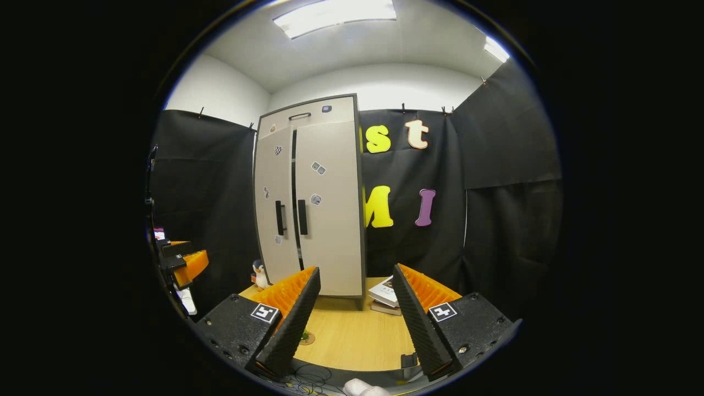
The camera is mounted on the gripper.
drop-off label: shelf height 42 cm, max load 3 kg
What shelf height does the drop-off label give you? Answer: The label gives a shelf height of 42 cm.
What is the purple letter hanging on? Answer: The purple letter is hanging on a black cloth backdrop.
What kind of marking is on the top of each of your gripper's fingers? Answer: Each one has a square black-and-white marker on it.
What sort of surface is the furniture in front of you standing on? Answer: It is standing on a light, yellowish wooden tabletop.
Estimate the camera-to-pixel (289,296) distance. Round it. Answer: 9 centimeters.
